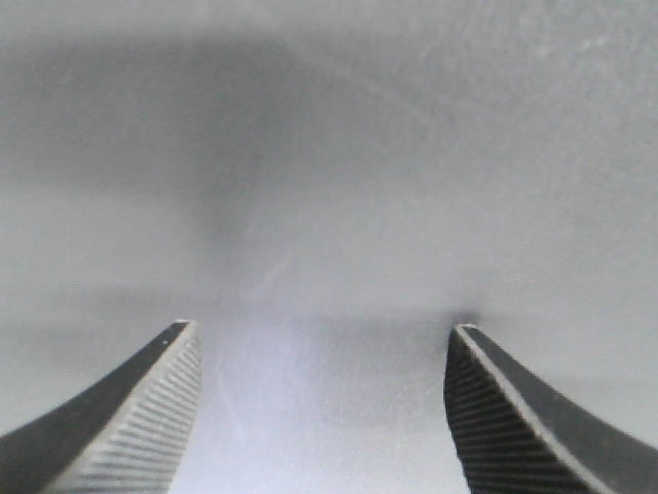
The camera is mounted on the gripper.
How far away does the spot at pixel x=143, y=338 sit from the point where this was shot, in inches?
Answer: 5.8
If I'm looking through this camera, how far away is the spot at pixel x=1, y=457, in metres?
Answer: 0.065
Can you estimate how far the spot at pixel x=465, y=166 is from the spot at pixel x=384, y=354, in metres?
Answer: 0.065
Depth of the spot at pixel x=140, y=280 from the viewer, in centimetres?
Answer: 13.3
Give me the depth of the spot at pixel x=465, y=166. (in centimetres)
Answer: 10.2
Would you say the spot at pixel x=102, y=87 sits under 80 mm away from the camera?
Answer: No
